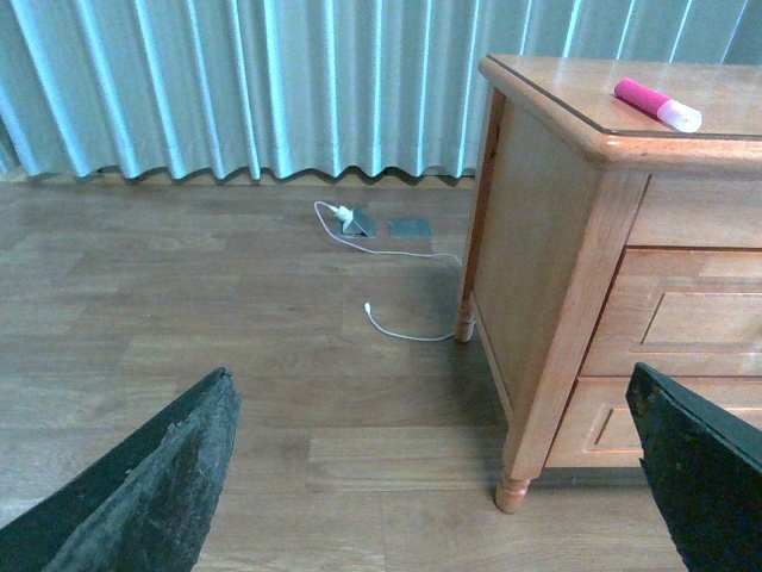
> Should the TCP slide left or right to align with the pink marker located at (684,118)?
I'd say right.
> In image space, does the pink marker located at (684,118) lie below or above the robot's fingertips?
In the photo, the pink marker located at (684,118) is above the robot's fingertips.
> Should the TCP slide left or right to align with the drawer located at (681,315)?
I'd say right.
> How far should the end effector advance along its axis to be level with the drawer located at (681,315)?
Approx. 30.1 centimeters.
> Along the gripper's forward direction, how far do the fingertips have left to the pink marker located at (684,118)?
Something like 28.7 centimeters.
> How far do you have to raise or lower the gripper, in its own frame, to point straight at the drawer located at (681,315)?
Shift 17.3 centimeters down.
